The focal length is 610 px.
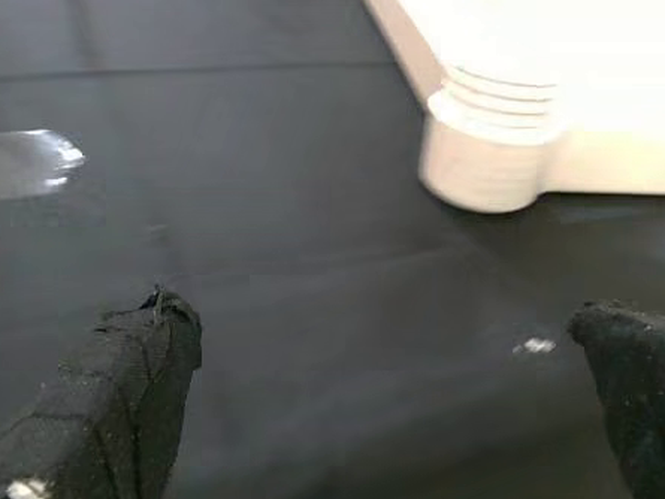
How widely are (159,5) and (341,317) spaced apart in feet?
1.089

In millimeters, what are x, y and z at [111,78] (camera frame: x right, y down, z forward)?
(-122, -95, 337)

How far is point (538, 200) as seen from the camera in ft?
0.928

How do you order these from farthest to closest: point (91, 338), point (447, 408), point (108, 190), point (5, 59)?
1. point (5, 59)
2. point (108, 190)
3. point (447, 408)
4. point (91, 338)

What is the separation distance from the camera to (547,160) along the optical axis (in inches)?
10.31

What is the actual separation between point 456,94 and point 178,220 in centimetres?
12.8

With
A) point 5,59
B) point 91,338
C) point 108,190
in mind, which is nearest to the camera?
point 91,338

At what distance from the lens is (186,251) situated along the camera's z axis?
230mm

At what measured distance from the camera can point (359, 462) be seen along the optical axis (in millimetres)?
169

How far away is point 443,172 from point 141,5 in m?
0.292

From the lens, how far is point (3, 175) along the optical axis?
0.253 metres

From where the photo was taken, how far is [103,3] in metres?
0.431

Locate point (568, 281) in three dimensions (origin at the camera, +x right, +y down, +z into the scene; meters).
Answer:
(0.094, 0.013, 0.239)

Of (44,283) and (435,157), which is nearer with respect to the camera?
(44,283)

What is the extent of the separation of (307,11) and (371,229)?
0.281 metres

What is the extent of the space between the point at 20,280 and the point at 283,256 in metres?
0.091

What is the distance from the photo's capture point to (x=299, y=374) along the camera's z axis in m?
0.189

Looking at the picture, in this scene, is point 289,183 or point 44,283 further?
point 289,183

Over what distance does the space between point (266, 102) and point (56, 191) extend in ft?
0.425

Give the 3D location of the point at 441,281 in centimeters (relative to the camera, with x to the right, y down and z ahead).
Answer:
(4.2, 1.2, 23.2)

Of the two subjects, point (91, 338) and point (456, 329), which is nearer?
point (91, 338)

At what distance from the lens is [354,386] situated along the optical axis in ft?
0.616

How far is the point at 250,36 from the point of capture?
0.412 meters
